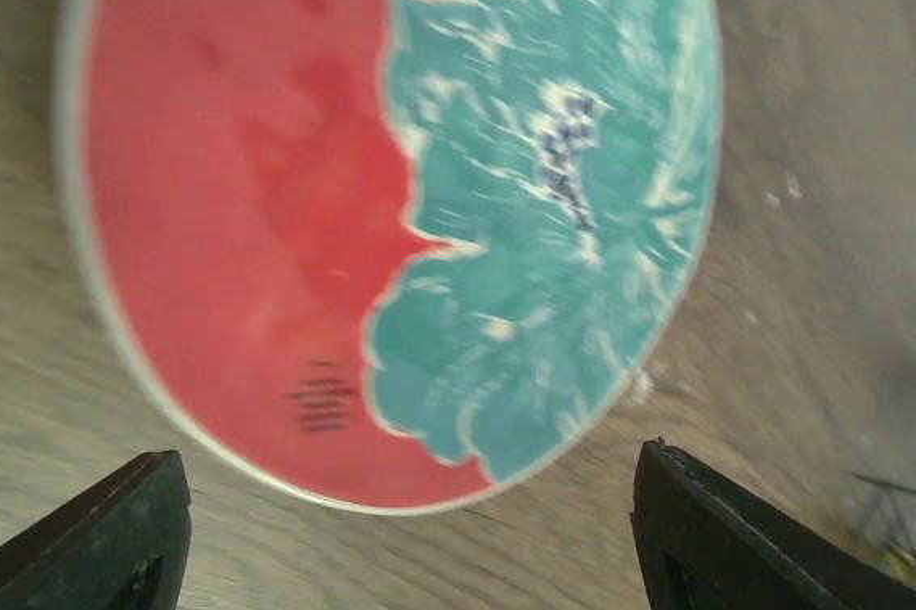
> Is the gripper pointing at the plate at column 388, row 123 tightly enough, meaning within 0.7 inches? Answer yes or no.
No
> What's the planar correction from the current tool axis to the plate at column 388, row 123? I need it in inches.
left 0.2, up 1.2
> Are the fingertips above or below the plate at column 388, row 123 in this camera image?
Below
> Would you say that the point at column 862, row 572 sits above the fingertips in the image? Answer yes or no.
No
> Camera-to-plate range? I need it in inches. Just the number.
6.9
